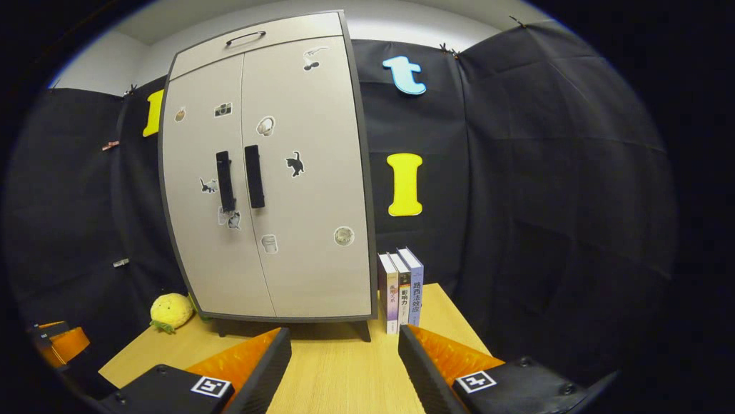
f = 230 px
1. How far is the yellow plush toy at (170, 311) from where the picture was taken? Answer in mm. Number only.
480
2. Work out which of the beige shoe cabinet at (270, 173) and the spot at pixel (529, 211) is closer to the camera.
beige shoe cabinet at (270, 173)
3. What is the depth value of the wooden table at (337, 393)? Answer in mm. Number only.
338
